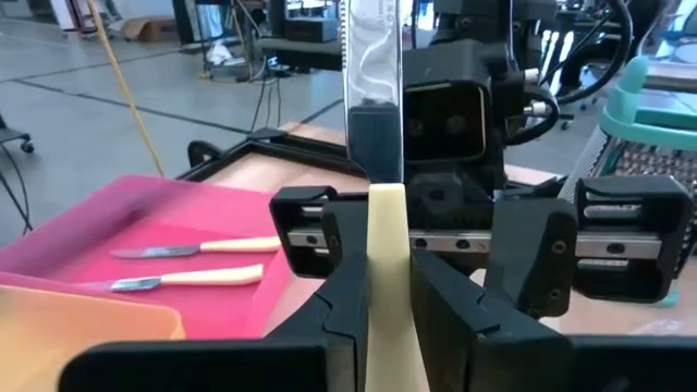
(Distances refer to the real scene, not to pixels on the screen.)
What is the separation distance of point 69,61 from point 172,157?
3.362 m

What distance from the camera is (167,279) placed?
0.388 m

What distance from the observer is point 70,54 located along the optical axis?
4.744 m

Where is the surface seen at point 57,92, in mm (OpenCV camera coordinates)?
(-3096, -1130, 3670)

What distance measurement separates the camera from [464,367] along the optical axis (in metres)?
0.062

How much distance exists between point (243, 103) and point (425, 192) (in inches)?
148.63

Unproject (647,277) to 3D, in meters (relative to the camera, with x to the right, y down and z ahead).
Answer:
(0.128, 0.034, 0.150)

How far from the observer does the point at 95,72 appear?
4.388 m

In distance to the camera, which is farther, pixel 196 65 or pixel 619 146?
pixel 196 65

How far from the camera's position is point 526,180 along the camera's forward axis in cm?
60.5

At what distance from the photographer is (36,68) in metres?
4.075

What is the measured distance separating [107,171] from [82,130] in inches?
35.43

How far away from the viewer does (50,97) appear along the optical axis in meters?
3.523

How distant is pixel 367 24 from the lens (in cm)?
10.4

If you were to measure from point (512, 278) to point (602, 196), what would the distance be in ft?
0.171

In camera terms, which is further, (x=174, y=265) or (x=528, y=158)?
(x=528, y=158)

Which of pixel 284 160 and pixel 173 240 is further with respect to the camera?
pixel 284 160
